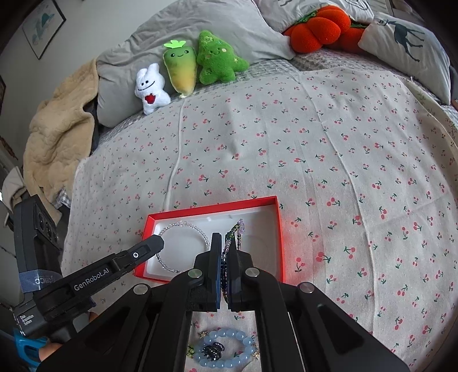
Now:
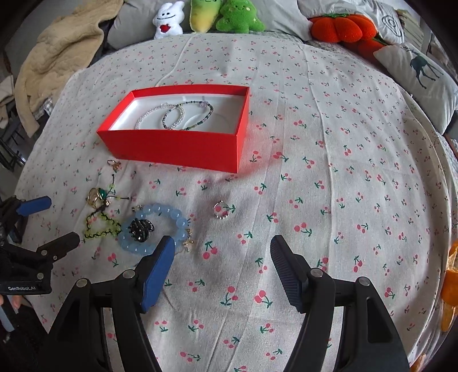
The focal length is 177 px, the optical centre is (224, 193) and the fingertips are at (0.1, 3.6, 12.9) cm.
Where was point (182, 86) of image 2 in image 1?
[204, 207]
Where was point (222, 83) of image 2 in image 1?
[239, 175]
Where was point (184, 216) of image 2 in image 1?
[248, 335]
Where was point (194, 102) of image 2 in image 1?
[221, 222]
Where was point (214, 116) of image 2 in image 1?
[248, 239]
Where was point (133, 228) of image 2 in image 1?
[207, 352]
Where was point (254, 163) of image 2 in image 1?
[300, 273]
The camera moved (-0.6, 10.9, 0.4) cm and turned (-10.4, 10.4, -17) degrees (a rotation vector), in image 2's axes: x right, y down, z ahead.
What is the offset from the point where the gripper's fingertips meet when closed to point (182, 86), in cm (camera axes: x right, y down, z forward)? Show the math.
In image 1: (204, 207)
Lens distortion: too large to triangulate
Estimated depth: about 19.9 cm
Right of the camera: about -5.6 cm
Down from the camera: about -14.3 cm
From the fingertips = (right, down, depth) - fingertips = (-5.6, -14.3, 19.9) - (0.1, 3.6, 12.9) = (-5.7, -17.9, 7.0) cm
Between the fingers? no
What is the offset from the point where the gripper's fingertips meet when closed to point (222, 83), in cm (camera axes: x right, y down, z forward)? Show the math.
In image 1: (239, 175)
Lens distortion: too large to triangulate
Estimated depth: about 25.7 cm
Right of the camera: about -0.3 cm
Down from the camera: about -18.7 cm
From the fingertips = (right, down, depth) - fingertips = (-0.3, -18.7, 25.7) - (0.1, 3.6, 12.9) = (-0.4, -22.3, 12.8) cm
Between the fingers? no
